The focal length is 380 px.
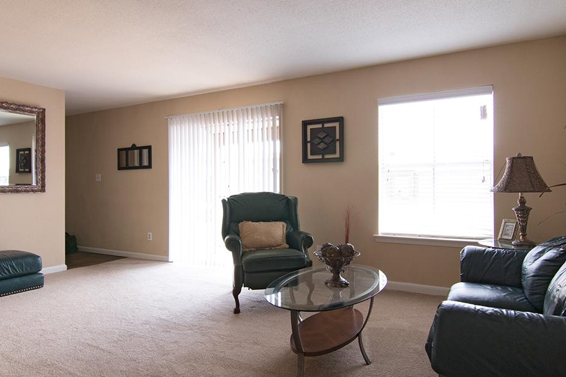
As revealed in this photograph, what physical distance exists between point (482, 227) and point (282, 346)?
2.43 meters

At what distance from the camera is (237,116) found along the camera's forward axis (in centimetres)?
522

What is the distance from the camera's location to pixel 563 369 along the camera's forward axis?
1.28 m

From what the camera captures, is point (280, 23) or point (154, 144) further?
point (154, 144)

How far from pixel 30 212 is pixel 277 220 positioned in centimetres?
329

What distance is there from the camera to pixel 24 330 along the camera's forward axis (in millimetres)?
3016

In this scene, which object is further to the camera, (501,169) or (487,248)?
(501,169)

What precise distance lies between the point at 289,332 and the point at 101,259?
431 centimetres

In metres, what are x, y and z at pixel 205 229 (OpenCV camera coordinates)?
(-1.13, 0.59, 5.54)

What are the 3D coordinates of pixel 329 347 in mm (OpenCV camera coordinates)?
(271, 924, 2220)

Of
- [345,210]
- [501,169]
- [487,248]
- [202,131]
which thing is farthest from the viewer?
[202,131]

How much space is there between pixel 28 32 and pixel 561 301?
4.21m

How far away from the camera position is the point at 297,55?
4.00 m

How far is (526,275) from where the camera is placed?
7.95 ft

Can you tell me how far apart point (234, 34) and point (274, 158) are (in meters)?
1.82

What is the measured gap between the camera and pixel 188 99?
5758mm

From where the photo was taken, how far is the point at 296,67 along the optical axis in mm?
4404

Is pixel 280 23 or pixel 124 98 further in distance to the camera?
pixel 124 98

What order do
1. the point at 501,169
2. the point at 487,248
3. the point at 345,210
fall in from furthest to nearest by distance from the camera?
the point at 345,210 → the point at 501,169 → the point at 487,248

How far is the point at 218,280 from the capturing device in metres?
4.68

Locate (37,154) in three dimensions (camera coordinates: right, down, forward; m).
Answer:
(-3.21, -0.44, 4.98)

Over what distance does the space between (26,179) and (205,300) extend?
9.75ft

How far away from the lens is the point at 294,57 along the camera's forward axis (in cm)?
408
